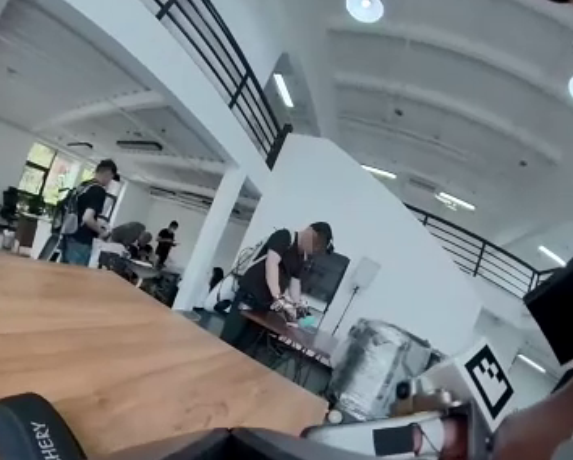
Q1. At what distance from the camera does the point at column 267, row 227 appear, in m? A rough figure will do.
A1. 3.73

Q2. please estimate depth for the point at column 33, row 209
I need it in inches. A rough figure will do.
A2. 127

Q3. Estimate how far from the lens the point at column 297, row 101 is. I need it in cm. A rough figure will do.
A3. 446

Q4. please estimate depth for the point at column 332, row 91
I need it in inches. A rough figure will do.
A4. 177

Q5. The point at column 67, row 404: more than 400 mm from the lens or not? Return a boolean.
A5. False

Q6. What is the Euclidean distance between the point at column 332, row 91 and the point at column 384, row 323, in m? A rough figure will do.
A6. 4.07

